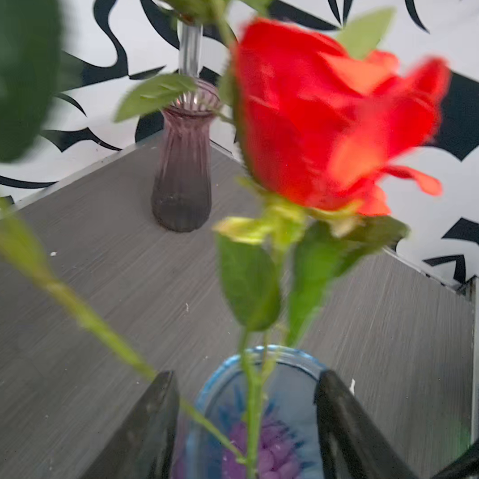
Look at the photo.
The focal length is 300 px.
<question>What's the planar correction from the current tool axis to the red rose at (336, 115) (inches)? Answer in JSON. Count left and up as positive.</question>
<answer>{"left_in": -1.1, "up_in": 2.9}</answer>
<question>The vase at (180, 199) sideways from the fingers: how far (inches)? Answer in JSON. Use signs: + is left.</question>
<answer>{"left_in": 3.7}</answer>
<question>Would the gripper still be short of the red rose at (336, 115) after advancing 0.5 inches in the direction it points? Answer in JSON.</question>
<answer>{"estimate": true}</answer>
